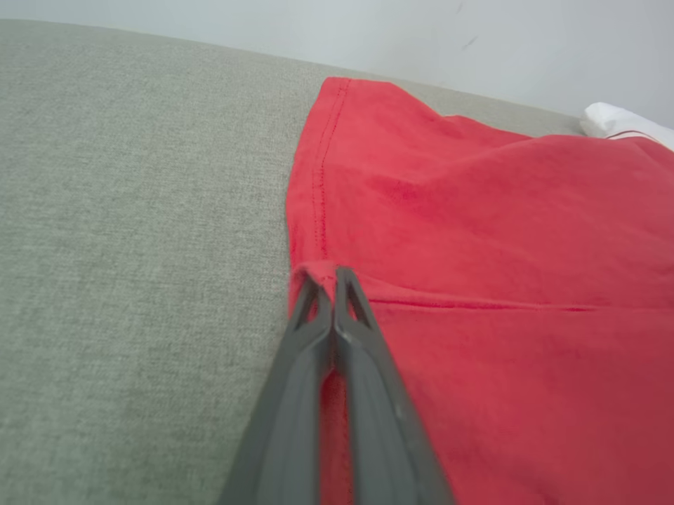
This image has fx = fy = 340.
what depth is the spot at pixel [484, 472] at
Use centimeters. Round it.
I'd say 10 centimeters.

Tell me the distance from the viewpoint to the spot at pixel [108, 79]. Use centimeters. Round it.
Depth: 20 centimeters.

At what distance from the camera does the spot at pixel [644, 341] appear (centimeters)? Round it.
It's about 14 centimeters away.

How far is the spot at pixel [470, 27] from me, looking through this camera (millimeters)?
Maybe 456 millimeters.

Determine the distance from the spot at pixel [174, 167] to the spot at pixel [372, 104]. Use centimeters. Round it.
It comes to 13 centimeters.

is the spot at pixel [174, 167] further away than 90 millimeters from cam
Yep.

